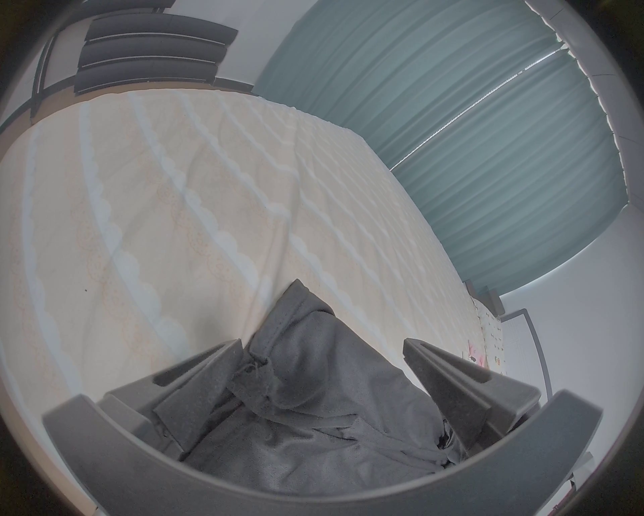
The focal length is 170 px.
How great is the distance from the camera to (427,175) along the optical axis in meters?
1.170

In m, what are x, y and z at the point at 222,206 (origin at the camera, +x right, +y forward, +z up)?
(-0.098, 0.155, 0.051)

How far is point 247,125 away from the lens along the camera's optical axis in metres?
0.251

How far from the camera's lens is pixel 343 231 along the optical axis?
0.272 m

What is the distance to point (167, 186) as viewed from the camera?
121 millimetres

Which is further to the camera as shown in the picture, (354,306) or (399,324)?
(399,324)

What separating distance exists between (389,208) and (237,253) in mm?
496

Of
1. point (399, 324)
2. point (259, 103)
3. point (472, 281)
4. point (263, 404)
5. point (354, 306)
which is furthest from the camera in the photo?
point (472, 281)

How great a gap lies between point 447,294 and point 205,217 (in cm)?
76.9

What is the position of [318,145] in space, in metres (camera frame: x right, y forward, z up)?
(-0.008, 0.398, 0.287)

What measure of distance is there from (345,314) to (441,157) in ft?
4.859

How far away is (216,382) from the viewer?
0.207 feet

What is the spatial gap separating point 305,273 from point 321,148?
36.5cm

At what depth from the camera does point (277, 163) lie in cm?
25.0

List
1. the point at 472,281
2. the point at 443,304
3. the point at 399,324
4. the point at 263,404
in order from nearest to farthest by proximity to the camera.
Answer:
the point at 263,404, the point at 399,324, the point at 443,304, the point at 472,281

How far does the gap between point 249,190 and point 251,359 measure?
0.173 meters

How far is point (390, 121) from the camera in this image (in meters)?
1.084

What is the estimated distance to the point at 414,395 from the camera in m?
0.183

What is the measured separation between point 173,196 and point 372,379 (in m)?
0.270

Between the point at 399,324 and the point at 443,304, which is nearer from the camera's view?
the point at 399,324

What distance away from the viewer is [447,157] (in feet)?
3.341

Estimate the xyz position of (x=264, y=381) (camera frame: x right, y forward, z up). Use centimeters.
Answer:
(-3.7, 9.5, -8.0)

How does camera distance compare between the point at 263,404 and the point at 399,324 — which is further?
the point at 399,324
